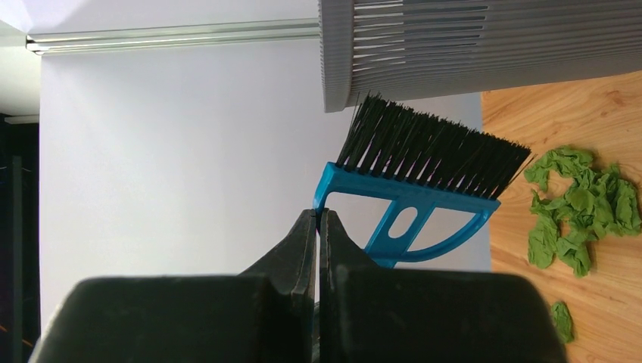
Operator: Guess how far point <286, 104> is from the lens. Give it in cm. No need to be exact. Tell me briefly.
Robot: The distance from the camera to point <286, 104> is 70 cm.
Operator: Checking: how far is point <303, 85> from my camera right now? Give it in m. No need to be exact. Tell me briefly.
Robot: The z-distance from the camera to point <303, 85> is 0.70 m.
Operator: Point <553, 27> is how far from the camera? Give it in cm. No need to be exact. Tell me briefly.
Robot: The depth of point <553, 27> is 21 cm.
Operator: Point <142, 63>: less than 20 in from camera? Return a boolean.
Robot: false
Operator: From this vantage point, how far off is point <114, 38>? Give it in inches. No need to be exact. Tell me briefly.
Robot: Point <114, 38> has a depth from the camera of 27 in.
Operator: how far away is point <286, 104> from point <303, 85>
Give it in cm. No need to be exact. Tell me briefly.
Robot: As the crow flies, point <303, 85> to point <286, 104> is 5 cm.
